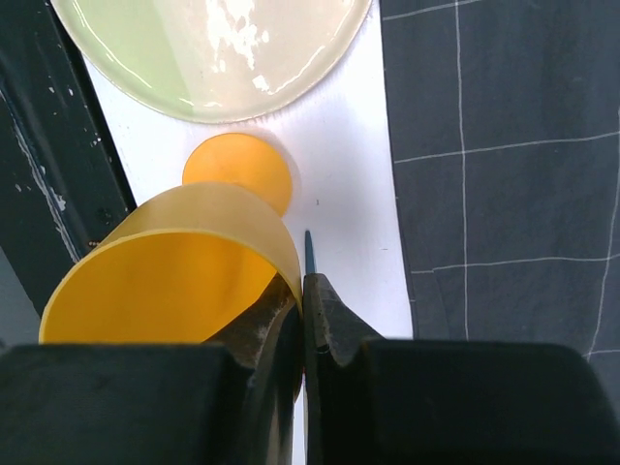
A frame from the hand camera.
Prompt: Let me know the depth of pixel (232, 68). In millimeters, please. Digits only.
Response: 248

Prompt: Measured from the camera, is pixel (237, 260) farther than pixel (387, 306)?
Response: No

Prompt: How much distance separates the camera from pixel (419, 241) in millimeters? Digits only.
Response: 282

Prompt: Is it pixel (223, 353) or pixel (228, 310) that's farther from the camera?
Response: pixel (228, 310)

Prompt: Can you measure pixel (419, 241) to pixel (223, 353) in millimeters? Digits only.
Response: 266

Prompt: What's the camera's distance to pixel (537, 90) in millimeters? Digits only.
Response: 232

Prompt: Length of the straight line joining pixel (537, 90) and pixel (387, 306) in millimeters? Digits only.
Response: 184

